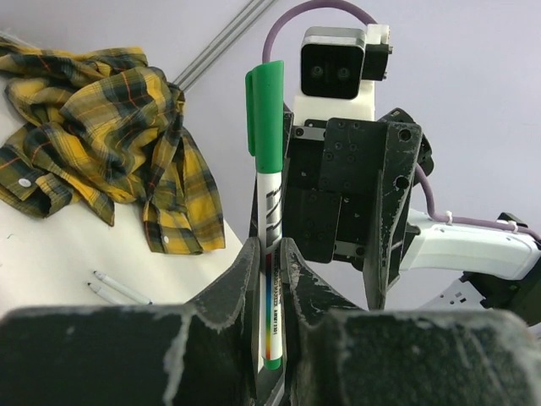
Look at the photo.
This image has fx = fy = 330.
Q: How far does the camera sit from the pen at (x=272, y=241)?
A: ~5.4 inches
Q: Farther one, the surface at (x=357, y=118) or the surface at (x=143, y=14)?
A: The surface at (x=143, y=14)
Q: Camera distance of the surface at (x=137, y=196)?
A: ~20.9 inches
Q: Length of the straight line joining the surface at (x=357, y=118) and the pen at (x=272, y=241)?
A: ~5.5 inches
Q: Guess how far the surface at (x=46, y=250) is from the lens.
A: ~14.4 inches
Q: Determine the distance from the surface at (x=352, y=17) to the surface at (x=46, y=250).
A: ~31.7 inches
Q: What's the distance from my viewpoint to the surface at (x=478, y=35)?
A: ~28.7 inches
Q: Tell me the distance from the viewpoint to the surface at (x=352, y=17).
A: ~31.6 inches
